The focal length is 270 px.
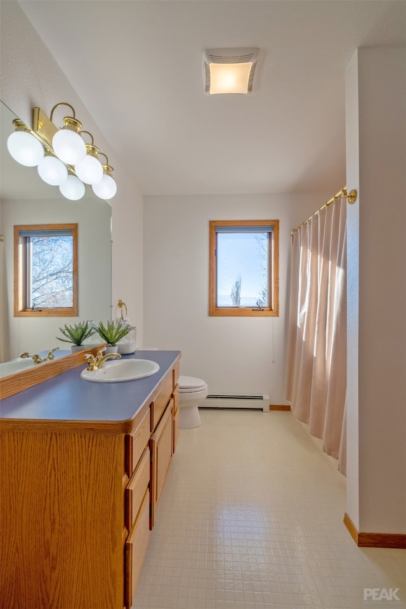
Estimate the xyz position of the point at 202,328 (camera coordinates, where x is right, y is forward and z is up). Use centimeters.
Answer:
(0, 295, -27)

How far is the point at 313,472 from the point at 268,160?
236 centimetres

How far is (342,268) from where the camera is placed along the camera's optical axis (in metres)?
1.71

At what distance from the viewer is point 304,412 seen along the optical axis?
2357 mm

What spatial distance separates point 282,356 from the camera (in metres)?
2.90

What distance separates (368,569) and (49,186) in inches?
88.3

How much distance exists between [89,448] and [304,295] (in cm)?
218

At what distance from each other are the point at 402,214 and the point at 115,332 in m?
1.74

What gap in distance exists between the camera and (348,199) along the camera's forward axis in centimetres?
139

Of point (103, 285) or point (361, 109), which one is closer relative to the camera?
point (361, 109)

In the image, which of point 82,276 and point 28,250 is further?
point 82,276

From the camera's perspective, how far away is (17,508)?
32.1 inches

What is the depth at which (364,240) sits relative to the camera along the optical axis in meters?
1.29

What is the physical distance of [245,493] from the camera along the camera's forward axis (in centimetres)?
162

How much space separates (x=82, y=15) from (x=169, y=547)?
235cm

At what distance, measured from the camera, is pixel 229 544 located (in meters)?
1.28

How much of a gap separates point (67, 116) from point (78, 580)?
1.93m

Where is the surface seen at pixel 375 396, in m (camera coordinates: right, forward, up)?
(0.82, 1.29, -0.44)

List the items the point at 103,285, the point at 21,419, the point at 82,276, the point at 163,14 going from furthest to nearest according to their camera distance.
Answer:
the point at 103,285
the point at 82,276
the point at 163,14
the point at 21,419

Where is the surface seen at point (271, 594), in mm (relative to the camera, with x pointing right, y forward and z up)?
(269, 1070, -1141)

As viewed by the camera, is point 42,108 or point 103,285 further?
point 103,285

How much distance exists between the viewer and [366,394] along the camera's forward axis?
1292 mm

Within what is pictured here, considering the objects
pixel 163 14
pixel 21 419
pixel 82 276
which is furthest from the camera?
pixel 82 276
